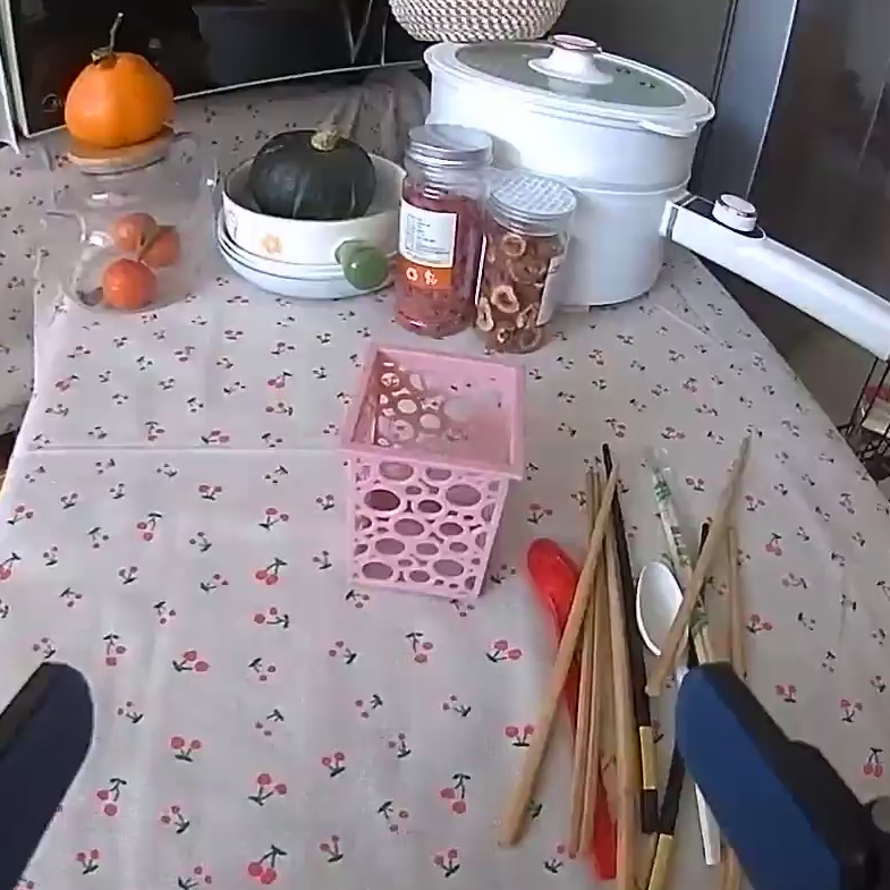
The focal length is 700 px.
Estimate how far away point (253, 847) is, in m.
0.255
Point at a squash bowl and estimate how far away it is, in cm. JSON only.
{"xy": [263, 238], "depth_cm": 48.4}
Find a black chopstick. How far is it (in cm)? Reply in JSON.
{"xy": [623, 554], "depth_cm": 37.0}
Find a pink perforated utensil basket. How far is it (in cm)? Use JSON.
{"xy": [446, 514], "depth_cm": 30.5}
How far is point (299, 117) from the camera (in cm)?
67.1
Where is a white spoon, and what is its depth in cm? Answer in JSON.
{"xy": [660, 596], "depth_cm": 34.4}
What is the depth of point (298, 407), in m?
0.445
